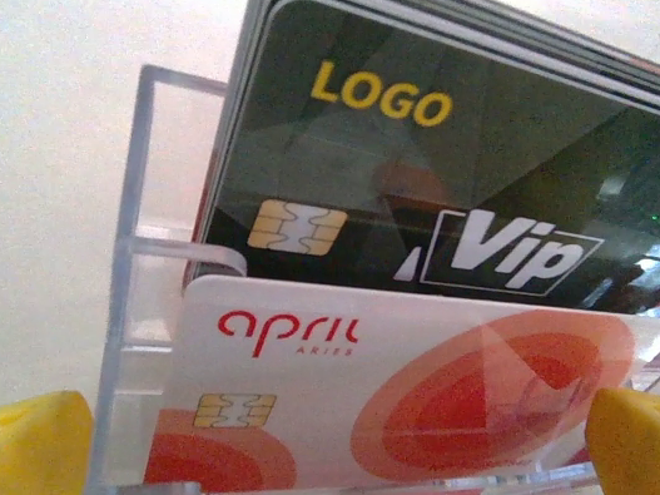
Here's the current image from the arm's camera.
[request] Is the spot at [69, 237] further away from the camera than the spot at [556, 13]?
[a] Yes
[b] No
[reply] [b]
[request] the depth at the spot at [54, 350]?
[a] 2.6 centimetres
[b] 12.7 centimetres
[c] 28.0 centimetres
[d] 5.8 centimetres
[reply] [b]
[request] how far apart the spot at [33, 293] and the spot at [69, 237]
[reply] 1.8 centimetres
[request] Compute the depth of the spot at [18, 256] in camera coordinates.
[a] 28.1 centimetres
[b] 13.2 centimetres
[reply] [b]
